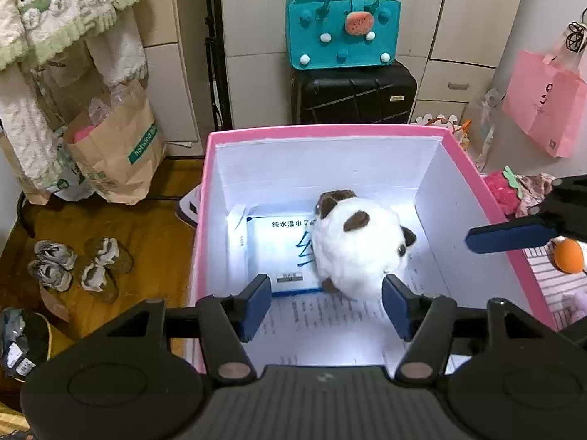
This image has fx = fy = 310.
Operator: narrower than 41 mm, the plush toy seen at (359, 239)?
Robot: no
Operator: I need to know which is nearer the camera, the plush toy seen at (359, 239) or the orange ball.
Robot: the plush toy
